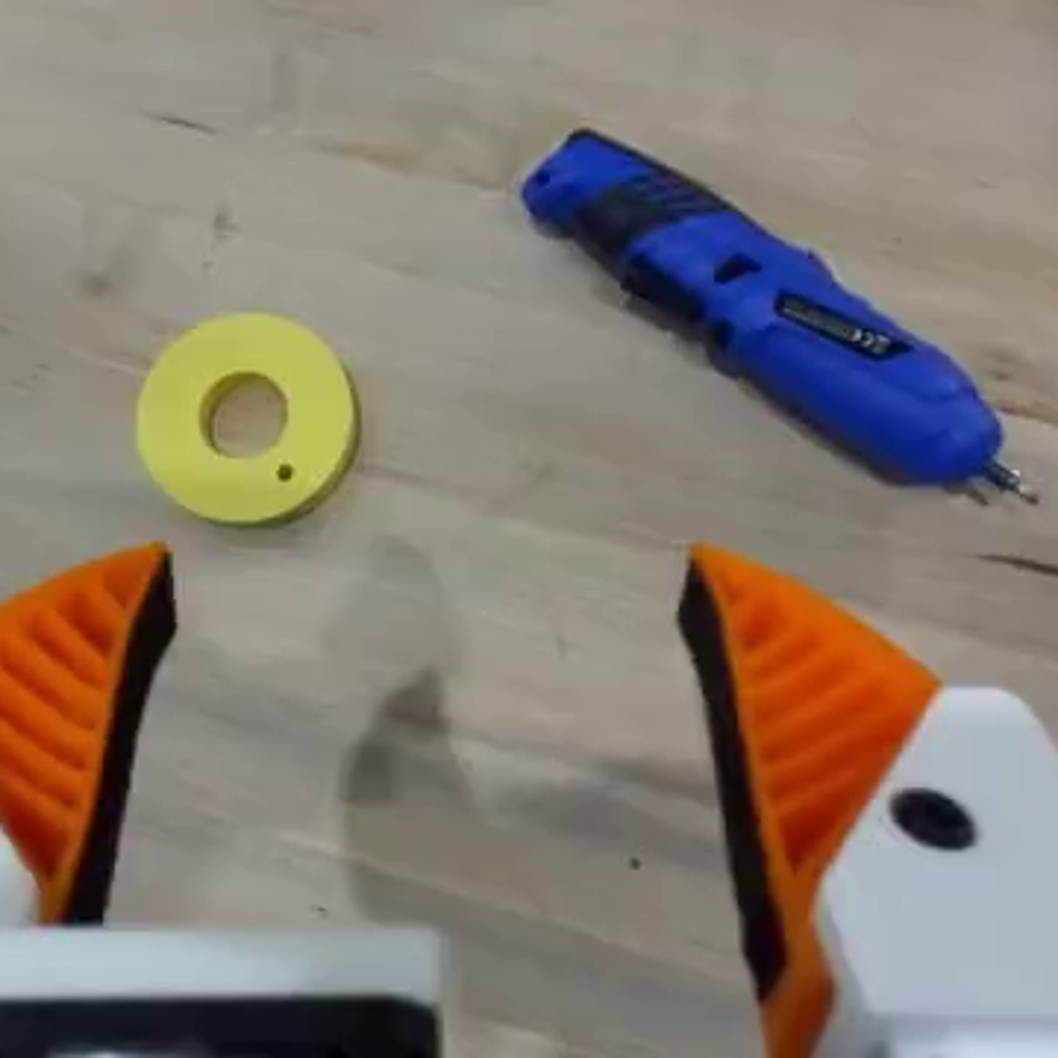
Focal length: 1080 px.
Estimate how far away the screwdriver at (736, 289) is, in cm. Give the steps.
Real size ≈ 23.4 cm
Endpoints: (548, 156), (1032, 499)
Apparent size = √((1032 − 548)² + (499 − 156)²) = 593 px
Distance from the camera = focal length × real size / apparent size = 1080 × 23.4 / 593 = 42.6 cm
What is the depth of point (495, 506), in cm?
43.7
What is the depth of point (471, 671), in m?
0.42
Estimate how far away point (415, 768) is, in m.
0.42
